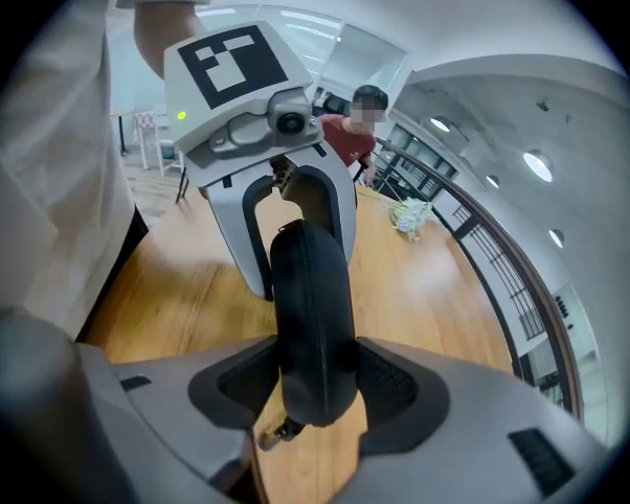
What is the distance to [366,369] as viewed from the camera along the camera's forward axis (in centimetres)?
7.3

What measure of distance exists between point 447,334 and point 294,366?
0.329m

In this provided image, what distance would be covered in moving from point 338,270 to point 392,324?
7.43 inches

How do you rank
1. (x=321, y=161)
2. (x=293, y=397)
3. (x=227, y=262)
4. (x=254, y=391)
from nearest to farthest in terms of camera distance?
1. (x=254, y=391)
2. (x=293, y=397)
3. (x=321, y=161)
4. (x=227, y=262)

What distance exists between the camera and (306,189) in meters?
0.142

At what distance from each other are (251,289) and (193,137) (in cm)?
11.0

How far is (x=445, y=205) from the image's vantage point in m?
4.562

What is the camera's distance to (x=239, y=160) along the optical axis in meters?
0.095

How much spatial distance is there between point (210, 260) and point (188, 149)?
0.148 meters

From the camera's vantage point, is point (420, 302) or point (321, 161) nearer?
point (321, 161)

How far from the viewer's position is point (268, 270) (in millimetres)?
114

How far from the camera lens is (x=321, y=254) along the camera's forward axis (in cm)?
9.3

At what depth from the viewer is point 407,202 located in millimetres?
414

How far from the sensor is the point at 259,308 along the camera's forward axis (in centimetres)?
17.4

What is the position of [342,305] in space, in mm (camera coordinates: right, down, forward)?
(16, 31, 87)

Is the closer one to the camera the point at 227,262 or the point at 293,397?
the point at 293,397

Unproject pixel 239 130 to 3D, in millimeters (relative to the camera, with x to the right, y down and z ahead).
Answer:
(-48, -78, 81)

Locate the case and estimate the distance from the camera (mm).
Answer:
[312, 323], 91 mm
